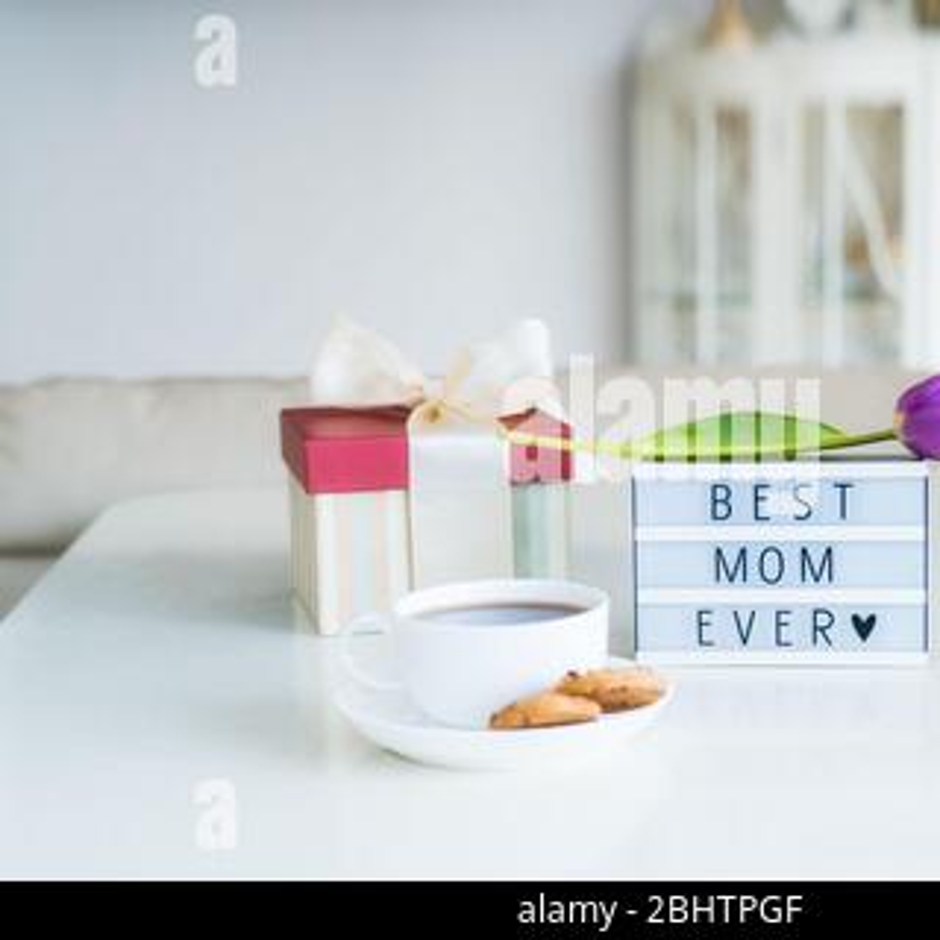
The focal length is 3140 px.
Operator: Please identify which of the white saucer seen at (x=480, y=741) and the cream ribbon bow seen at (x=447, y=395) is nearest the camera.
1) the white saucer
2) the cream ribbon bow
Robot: 1
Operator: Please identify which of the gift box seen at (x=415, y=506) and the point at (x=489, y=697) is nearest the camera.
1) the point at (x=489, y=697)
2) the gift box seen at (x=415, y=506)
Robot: 1
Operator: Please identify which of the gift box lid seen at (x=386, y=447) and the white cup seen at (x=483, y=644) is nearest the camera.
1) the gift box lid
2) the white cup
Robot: 2
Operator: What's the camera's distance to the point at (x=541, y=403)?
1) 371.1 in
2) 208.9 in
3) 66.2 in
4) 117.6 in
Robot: 3
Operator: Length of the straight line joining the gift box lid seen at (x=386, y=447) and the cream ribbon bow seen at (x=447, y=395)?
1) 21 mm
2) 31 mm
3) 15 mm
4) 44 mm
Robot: 4
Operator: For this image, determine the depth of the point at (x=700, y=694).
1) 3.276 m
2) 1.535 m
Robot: 2
